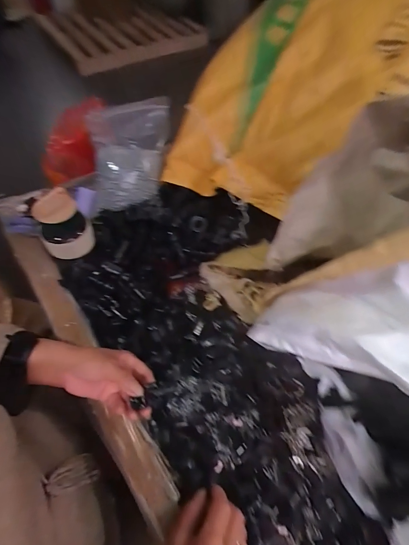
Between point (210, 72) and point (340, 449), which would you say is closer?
point (340, 449)

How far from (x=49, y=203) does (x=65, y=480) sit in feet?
1.208

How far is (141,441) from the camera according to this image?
36.1 centimetres

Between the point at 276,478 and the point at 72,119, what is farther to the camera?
the point at 72,119

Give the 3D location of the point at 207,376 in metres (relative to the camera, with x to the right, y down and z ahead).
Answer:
(0.004, 0.149, 0.406)

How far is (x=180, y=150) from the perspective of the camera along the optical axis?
1.736 ft

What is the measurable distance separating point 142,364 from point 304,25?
602mm

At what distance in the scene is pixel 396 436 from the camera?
0.364 metres

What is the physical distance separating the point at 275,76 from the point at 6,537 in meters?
0.626

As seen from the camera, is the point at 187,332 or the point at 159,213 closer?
the point at 187,332

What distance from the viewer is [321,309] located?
14.85 inches

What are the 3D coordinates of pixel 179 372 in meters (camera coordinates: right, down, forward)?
(-0.036, 0.143, 0.407)

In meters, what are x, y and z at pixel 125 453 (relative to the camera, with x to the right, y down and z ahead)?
(-0.098, 0.226, 0.354)

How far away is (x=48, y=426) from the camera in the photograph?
14.34 inches

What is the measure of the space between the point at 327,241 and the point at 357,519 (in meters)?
0.341

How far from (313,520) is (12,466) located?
0.329m

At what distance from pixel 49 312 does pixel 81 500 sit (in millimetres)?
252

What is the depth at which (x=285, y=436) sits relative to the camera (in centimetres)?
36.8

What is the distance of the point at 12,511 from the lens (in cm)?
21.2

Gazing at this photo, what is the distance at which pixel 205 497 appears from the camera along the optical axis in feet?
1.040

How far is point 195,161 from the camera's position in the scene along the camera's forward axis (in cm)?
54.1

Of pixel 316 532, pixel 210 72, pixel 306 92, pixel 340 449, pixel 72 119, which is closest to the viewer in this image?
pixel 316 532

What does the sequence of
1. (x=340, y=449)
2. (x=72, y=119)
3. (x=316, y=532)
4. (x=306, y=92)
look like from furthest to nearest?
(x=72, y=119)
(x=306, y=92)
(x=340, y=449)
(x=316, y=532)
